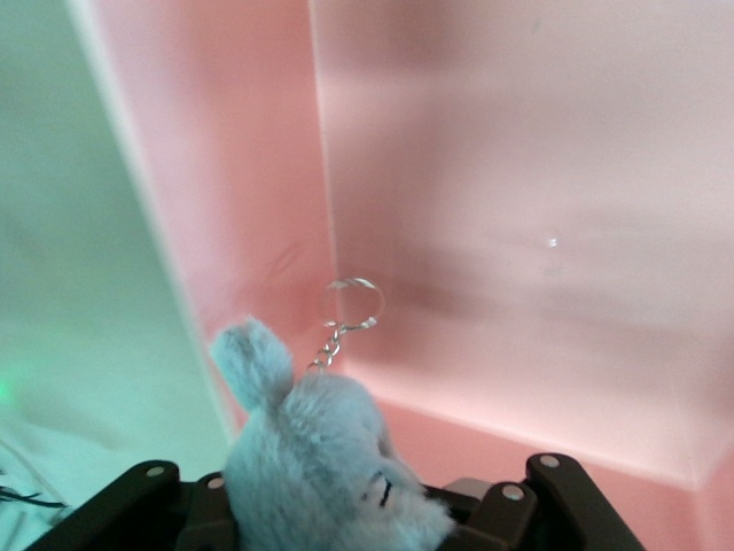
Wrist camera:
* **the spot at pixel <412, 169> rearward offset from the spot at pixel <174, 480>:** 9.8 cm
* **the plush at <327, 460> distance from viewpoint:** 10.3 cm
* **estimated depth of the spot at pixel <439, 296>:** 23.8 cm
